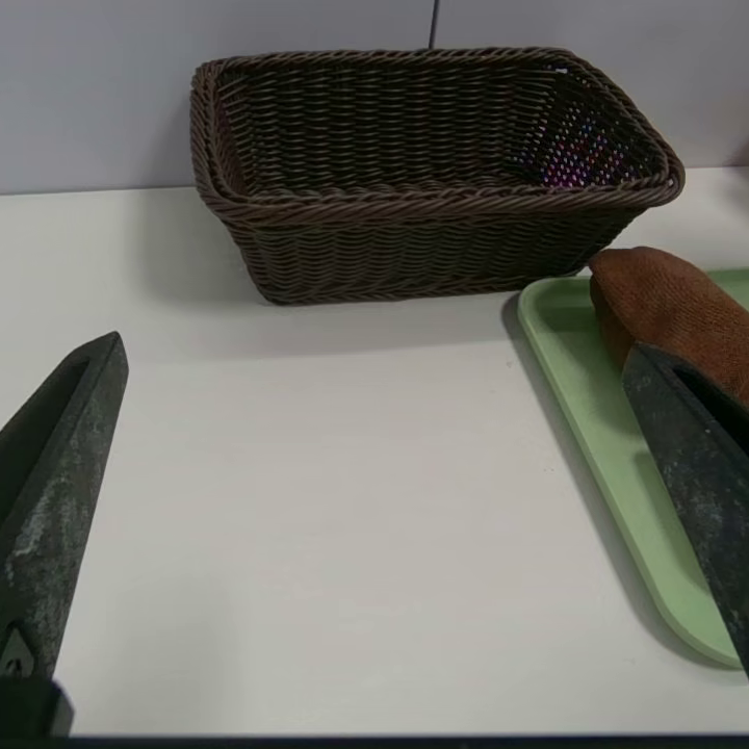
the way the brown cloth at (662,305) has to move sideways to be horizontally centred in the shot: left.
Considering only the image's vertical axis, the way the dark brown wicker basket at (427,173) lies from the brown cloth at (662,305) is up.
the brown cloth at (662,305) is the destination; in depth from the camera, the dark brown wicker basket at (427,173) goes closer
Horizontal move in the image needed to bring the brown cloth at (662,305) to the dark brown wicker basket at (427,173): left.
